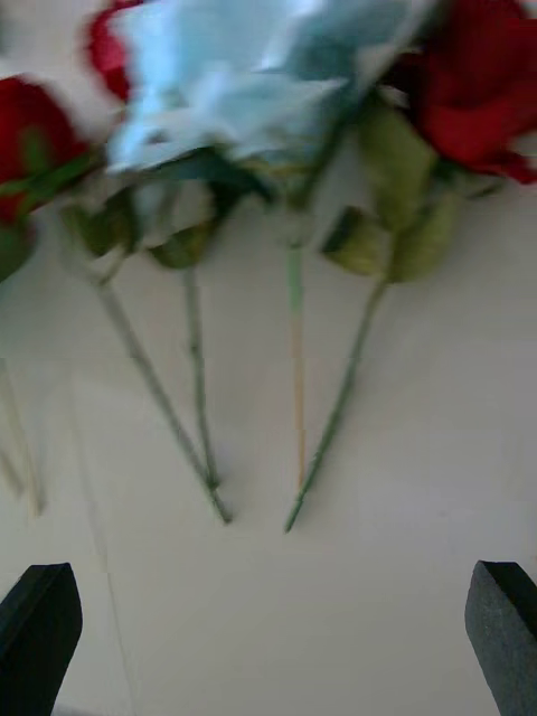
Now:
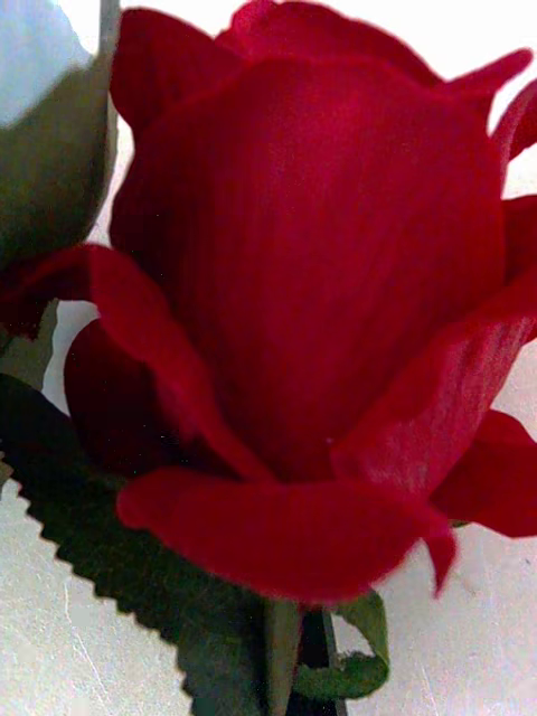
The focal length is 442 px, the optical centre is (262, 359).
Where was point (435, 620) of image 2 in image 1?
[479, 266]
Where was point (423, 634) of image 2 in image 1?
[472, 272]
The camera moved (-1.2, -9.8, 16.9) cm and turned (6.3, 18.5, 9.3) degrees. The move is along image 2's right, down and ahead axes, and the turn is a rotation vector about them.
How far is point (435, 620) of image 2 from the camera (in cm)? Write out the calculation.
Same point in image 1: (479, 266)
Lens distortion: small
Without the rotation = (479, 266) rotated by (-6.3, -18.5, -9.3) degrees = (308, 303)
Shift in y = 303 − 620 = -317 px
Pixels from centre = 303 − 359 = -56 px
Depth = (focal length × move down − pixels from centre × move ahead) / shift = (442 × (-9.8) − (-56) × 16.9) / (-317) = (-4331.6 − (-946.4)) / (-317) = -3385.2 / (-317) = 10.7 cm
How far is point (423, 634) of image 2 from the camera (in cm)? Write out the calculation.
Same point in image 1: (472, 272)
Lens distortion: small
Without the rotation = (472, 272) rotated by (-6.3, -18.5, -9.3) degrees = (303, 309)
Shift in y = 309 − 634 = -325 px
Pixels from centre = 309 − 359 = -50 px
Depth = (focal length × move down − pixels from centre × move ahead) / shift = (442 × (-9.8) − (-50) × 16.9) / (-325) = (-4331.6 − (-845)) / (-325) = -3486.6 / (-325) = 10.7 cm
